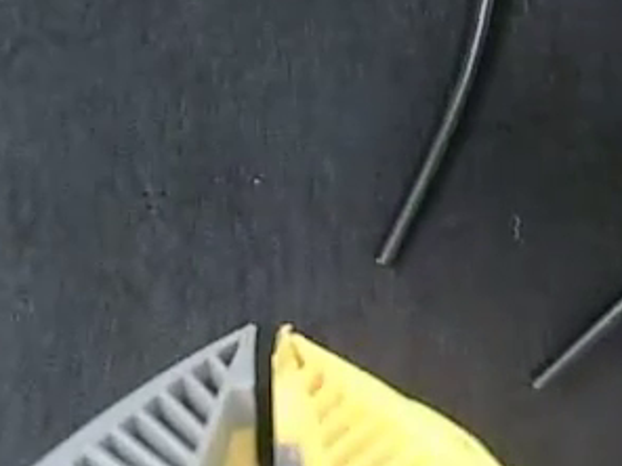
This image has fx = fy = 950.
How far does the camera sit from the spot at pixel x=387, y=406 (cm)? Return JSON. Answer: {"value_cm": 11.6}
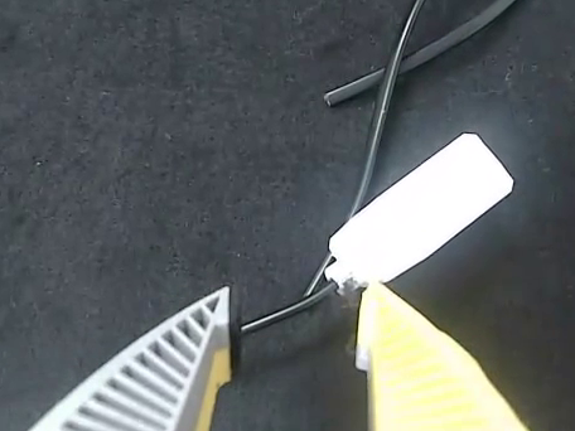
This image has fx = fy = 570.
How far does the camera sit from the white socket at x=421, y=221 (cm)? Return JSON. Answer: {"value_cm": 15.9}
